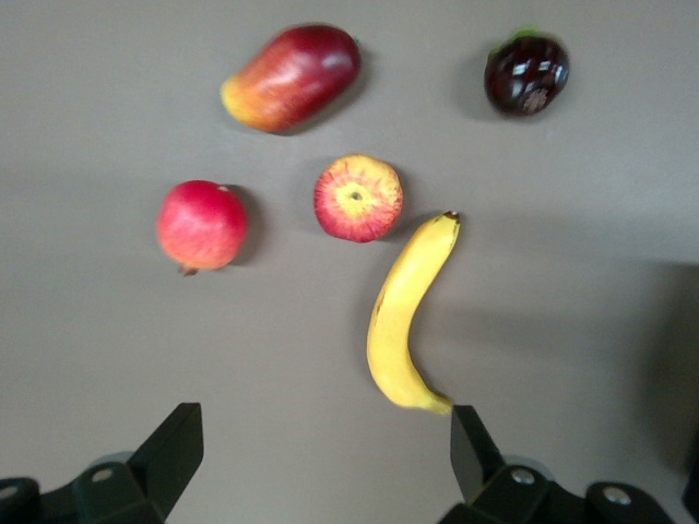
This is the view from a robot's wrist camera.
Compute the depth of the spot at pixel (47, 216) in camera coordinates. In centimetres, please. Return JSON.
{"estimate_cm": 44.7}
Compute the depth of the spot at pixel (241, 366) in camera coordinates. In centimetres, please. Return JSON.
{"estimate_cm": 44.5}
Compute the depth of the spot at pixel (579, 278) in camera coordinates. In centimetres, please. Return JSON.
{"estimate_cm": 37.7}
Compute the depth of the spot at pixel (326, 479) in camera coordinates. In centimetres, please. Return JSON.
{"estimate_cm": 45.4}
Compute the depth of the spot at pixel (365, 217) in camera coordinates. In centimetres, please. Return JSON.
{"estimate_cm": 33.3}
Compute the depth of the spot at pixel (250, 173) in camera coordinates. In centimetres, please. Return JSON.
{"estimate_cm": 40.5}
